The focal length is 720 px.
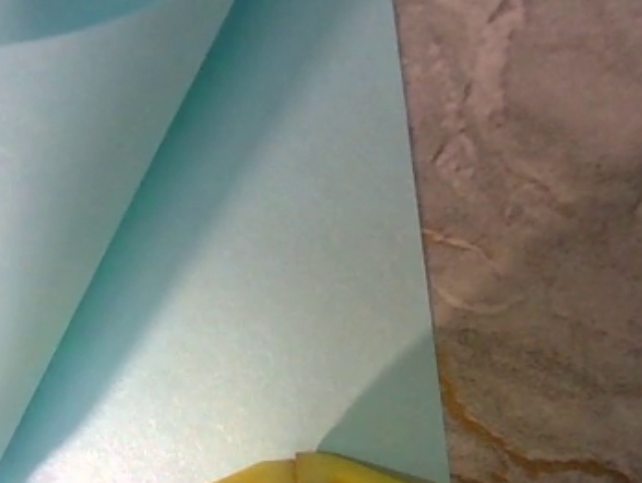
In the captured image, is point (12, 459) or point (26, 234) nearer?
point (26, 234)

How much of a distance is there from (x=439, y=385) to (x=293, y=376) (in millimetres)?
19

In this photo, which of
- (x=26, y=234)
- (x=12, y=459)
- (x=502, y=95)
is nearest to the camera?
(x=502, y=95)

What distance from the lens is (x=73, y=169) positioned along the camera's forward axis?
0.089 meters

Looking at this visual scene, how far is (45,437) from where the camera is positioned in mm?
119

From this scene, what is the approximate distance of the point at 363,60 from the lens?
70 millimetres

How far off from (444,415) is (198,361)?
3.3 cm

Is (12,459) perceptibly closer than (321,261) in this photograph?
No

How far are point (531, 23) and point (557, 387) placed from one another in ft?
0.116

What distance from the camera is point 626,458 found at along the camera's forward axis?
7.2cm

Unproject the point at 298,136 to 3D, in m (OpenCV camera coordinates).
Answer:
(-0.002, -0.011, 0.076)

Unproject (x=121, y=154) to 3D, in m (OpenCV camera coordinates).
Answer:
(-0.024, -0.011, 0.086)

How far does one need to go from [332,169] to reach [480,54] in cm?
2.0

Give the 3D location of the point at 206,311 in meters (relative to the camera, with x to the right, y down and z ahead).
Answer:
(-0.015, 0.009, 0.092)

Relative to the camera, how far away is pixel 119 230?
93mm

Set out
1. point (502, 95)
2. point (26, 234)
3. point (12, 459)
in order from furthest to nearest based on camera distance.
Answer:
point (12, 459) → point (26, 234) → point (502, 95)

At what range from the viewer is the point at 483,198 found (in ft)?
0.228

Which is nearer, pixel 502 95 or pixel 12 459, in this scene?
pixel 502 95

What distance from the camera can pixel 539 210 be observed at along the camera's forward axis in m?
0.067

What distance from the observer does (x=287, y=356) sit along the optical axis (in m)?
0.088

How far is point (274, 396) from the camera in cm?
9.2

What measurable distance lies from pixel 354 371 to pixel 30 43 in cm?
5.7

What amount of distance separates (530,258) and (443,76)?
1.9cm
